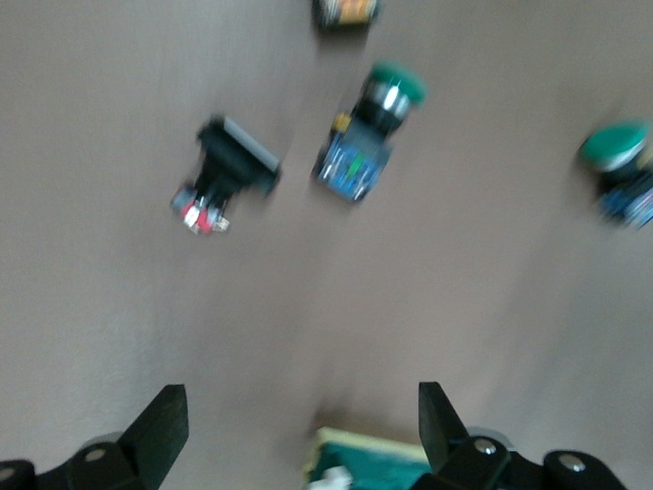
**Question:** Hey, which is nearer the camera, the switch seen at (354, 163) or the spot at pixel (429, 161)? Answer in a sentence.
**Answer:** The nearer to the camera, of the switch seen at (354, 163) and the spot at pixel (429, 161), is the switch seen at (354, 163).

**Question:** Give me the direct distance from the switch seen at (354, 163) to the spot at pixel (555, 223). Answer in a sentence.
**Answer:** Taking depth into account, the switch seen at (354, 163) and the spot at pixel (555, 223) are 7.5 inches apart.

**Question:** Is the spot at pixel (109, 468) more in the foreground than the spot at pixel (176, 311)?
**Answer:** Yes.

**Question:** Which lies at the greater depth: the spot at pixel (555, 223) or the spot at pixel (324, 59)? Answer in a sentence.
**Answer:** Of the pair the spot at pixel (555, 223) and the spot at pixel (324, 59), the one farther out is the spot at pixel (555, 223).

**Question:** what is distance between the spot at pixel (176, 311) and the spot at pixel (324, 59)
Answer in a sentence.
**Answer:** The estimated distance from the spot at pixel (324, 59) to the spot at pixel (176, 311) is 7.3 inches.

